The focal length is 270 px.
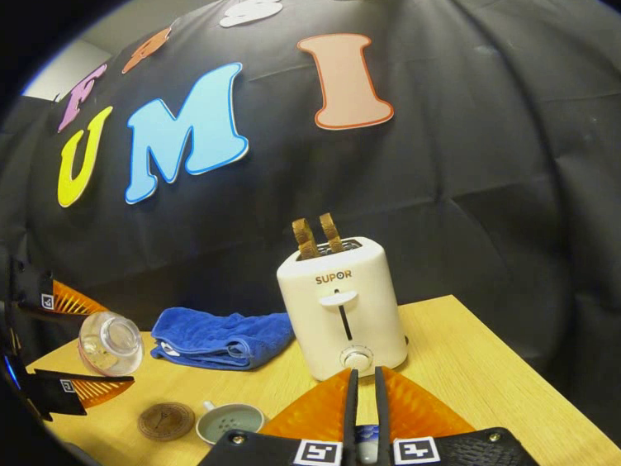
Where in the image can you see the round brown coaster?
[166,421]

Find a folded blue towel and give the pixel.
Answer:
(221, 337)

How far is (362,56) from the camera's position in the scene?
0.466 meters

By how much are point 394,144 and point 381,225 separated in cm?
18.2

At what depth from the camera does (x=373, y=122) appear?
1.536ft

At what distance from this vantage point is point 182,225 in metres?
0.500

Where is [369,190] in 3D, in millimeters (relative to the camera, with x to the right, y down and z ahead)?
(106, -90, 471)

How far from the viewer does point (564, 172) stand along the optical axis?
24.4cm

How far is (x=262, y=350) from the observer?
0.332 metres

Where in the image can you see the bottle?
[110, 343]

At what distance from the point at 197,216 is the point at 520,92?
652 mm

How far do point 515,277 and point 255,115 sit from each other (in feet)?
1.961

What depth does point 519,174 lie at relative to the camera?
326 millimetres

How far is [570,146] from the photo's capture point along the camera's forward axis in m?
0.225

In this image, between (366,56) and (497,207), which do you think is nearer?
(497,207)

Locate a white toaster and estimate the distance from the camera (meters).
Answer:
(341, 310), 0.244 meters

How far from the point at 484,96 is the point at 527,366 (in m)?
0.507

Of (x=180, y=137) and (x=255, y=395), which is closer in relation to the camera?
(x=255, y=395)

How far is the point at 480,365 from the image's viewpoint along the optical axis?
200 mm

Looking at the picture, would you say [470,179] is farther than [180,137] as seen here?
No

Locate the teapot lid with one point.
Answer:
(366, 446)

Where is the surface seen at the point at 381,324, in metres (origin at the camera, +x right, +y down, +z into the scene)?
(0.069, 0.105, 0.245)
